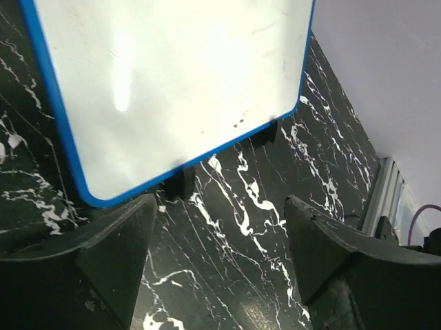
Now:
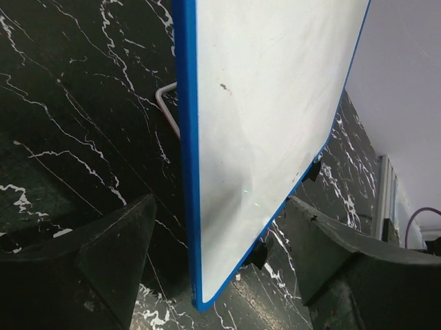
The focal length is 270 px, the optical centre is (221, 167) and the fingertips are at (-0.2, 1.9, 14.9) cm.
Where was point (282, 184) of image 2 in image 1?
[209, 118]
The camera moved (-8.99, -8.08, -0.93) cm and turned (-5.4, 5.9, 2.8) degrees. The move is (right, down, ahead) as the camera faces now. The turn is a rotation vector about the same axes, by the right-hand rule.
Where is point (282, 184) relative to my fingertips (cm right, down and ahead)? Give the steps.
Same point in image 1: (209, 118)
Lens distortion: small
Without the rotation = (209, 118) rotated by (5.4, -5.9, -2.8) degrees = (177, 92)
Disparity in x = 177 − 282 = -105 px
Pixels from centre = 177 − 221 = -44 px
Depth = (focal length × move right − pixels from centre × move ahead) / disparity = (270 × (-8.99) − (-44) × (-0.93)) / (-105) = (-2427.3 − 40.92) / (-105) = -2468.22 / (-105) = 23.5 cm
Right of the camera = (x − centre x) × depth / focal length = (282 − 221) × 23.5 / 270 = 5.3 cm
Down from the camera = (y − centre y) × depth / focal length = (184 − 167) × 23.5 / 270 = 1.5 cm
From the fingertips = (right, down, depth) − fingertips = (5.3, 1.5, 23.5) − (-0.2, 1.9, 14.9) = (5.5, -0.4, 8.6) cm
Between the fingers? no
